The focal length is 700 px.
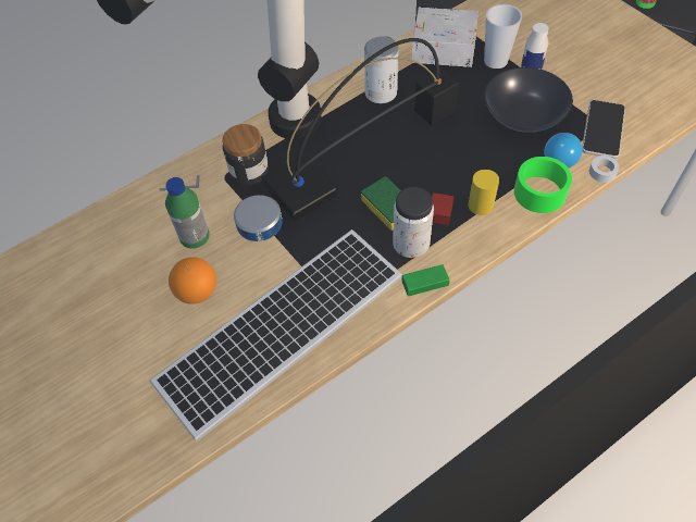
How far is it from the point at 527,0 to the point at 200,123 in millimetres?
1269

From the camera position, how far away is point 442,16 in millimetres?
1480

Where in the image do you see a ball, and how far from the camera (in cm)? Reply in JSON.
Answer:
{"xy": [564, 148], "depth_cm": 126.9}

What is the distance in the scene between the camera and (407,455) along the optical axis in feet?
5.860

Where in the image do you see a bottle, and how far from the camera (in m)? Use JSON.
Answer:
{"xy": [536, 47], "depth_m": 1.389}

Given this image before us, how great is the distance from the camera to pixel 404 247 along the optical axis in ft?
3.928

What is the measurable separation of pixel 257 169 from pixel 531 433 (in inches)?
28.73

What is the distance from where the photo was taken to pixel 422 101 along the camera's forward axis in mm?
1369

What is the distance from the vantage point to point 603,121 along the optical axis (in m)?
1.373

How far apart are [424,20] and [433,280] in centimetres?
61.9

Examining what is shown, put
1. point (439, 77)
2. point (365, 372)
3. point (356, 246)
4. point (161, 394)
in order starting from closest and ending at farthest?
1. point (161, 394)
2. point (356, 246)
3. point (439, 77)
4. point (365, 372)

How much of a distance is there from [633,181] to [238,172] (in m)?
1.460

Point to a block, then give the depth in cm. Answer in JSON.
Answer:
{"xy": [425, 280], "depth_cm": 117.6}

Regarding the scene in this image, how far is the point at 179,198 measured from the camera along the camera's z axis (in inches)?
45.40

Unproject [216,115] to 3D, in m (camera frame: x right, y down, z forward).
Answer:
(-0.468, -0.518, 2.468)

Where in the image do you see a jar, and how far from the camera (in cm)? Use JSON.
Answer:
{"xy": [245, 154], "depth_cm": 125.3}

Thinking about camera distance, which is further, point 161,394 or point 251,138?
point 251,138

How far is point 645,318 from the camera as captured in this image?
2.597 feet

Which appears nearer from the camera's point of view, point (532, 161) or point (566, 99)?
point (532, 161)

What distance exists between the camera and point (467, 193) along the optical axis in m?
1.298

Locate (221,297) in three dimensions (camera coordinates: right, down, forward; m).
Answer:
(-0.219, 0.063, 1.196)
